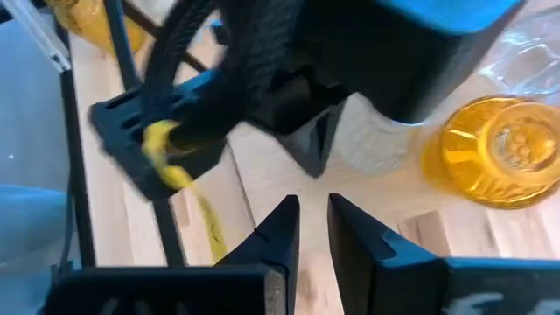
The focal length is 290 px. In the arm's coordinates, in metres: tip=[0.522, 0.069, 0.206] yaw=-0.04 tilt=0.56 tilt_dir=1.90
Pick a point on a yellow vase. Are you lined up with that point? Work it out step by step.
Yellow vase: pixel (491, 158)
Spot straight below the gripper: (337, 205)
Offset right in the picture: about 0.091 m
Offset up in the picture: about 0.026 m
Picture right, in the arm's axes = (cos(yaw), sin(yaw)) = (cos(-0.04), sin(-0.04)) = (0.999, -0.040)
Picture up, in the arm's axes = (-sin(yaw), cos(yaw)) = (0.040, 0.999)
Move = offset right * picture right + offset up * picture up = 0.091 * (0.999, -0.040) + 0.026 * (0.040, 0.999) = (0.092, 0.022) m
Target = tip + move = (0.522, 0.069) + (0.092, 0.022) = (0.614, 0.091) m
Length of the move = sqrt(0.092^2 + 0.022^2) = 0.095 m
Lined up (within 0.02 m)? 0.095 >= 0.02, so no
